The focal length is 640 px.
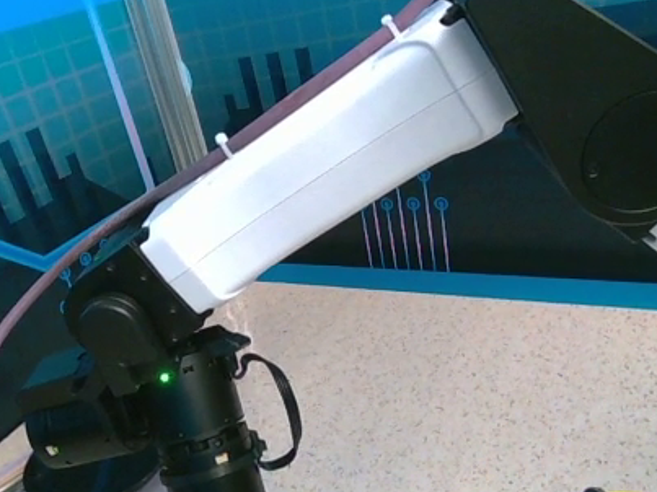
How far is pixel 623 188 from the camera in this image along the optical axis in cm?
27.1

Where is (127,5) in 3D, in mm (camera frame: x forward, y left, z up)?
(837, 265, 316)

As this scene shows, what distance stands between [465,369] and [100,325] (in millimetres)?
434

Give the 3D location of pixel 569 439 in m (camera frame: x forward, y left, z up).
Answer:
(0.537, -0.201, -0.162)

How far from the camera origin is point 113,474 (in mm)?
564

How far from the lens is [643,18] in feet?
2.064

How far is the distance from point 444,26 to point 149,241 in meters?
0.161

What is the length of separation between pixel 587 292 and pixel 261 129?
1.833 feet

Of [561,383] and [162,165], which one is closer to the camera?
[561,383]

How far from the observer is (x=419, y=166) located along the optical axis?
0.955ft

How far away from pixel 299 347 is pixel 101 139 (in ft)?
1.217

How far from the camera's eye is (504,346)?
670 millimetres

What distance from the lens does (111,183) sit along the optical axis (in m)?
0.826

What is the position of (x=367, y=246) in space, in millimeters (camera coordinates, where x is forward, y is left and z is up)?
(892, -53, -2)

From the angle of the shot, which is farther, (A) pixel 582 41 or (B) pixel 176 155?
(B) pixel 176 155

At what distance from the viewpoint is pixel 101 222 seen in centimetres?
81.0

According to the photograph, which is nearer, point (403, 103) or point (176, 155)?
point (403, 103)

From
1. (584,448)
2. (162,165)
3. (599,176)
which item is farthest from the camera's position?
(162,165)

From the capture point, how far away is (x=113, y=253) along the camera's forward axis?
0.302 m

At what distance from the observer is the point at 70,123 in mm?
768

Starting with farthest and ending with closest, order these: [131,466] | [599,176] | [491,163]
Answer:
1. [491,163]
2. [131,466]
3. [599,176]

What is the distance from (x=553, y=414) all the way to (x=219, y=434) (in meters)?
0.341

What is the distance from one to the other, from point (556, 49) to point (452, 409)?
1.360 ft
